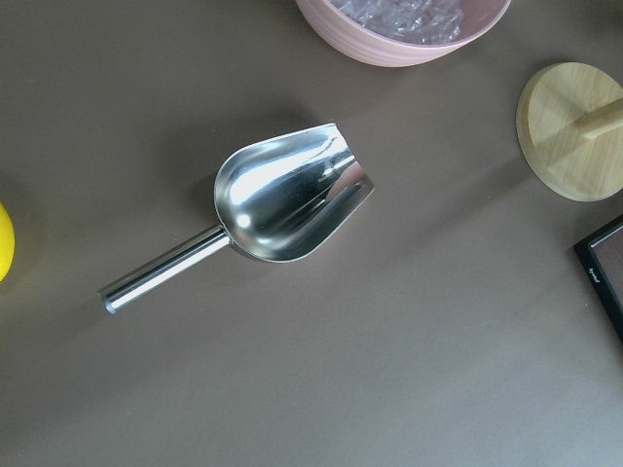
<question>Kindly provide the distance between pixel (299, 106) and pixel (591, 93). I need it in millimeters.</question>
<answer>~320 mm</answer>
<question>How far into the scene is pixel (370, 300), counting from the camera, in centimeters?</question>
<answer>~40.1 cm</answer>
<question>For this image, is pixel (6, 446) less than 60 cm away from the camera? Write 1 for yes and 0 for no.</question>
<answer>1</answer>
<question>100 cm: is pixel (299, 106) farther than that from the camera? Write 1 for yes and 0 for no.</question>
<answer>0</answer>
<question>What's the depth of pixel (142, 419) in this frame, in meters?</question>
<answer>~0.344 m</answer>
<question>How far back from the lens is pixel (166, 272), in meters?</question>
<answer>~0.314 m</answer>
